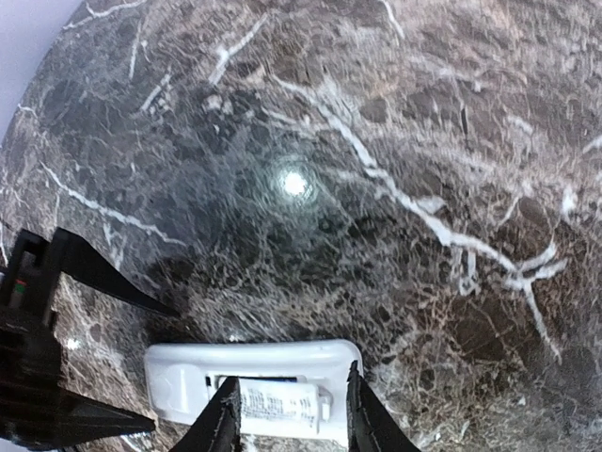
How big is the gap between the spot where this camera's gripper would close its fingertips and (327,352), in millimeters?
46

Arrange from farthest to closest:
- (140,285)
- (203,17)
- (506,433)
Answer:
(203,17), (140,285), (506,433)

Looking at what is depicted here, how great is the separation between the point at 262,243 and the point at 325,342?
0.064m

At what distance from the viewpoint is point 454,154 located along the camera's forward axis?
5.70 inches

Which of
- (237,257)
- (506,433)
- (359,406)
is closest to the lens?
(359,406)

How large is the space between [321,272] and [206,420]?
0.336 feet

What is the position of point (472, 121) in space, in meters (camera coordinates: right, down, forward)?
(0.094, -0.054, 0.143)

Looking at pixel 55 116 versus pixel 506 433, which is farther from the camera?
pixel 55 116

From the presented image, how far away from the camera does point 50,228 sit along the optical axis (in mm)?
270

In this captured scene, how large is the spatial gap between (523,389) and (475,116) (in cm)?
13.9

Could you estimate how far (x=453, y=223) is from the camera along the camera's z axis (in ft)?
0.461

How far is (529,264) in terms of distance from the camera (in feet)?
0.404

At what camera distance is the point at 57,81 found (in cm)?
34.0

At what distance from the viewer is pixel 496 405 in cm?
11.6

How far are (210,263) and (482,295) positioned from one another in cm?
14.8

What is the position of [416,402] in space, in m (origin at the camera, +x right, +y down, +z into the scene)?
(0.060, 0.084, 0.131)

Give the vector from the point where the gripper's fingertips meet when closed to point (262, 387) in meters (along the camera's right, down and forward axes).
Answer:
(-0.014, 0.022, 0.041)

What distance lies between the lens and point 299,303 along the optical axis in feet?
0.531

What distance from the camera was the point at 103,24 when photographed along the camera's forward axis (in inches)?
12.54

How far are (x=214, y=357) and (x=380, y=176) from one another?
124mm

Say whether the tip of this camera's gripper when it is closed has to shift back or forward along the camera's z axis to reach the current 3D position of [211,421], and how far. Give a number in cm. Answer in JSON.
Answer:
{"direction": "back", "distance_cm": 2.4}

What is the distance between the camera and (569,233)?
0.116m

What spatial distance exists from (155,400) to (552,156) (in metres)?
0.257

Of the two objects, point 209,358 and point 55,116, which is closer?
point 209,358

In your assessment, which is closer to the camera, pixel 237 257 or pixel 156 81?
pixel 237 257

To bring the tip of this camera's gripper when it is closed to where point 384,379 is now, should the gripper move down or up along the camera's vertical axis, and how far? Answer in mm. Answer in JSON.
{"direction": "down", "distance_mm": 22}

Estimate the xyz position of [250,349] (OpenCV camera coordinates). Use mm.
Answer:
(-21, 61, 151)
